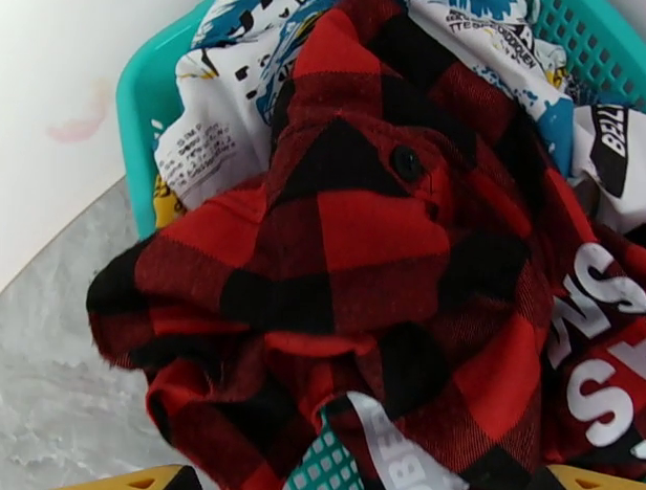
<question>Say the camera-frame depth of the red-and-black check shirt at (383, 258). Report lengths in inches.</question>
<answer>Approximately 5.1 inches</answer>
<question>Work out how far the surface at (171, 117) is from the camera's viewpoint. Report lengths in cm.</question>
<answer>Approximately 23.5 centimeters</answer>
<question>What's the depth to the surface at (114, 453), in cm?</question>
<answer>Approximately 28.6 centimeters</answer>
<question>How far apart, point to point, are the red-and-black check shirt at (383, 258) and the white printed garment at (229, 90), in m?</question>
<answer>Approximately 0.134 meters</answer>
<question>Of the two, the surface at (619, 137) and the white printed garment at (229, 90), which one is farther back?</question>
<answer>The white printed garment at (229, 90)</answer>
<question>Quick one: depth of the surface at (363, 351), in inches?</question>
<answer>Approximately 6.2 inches</answer>
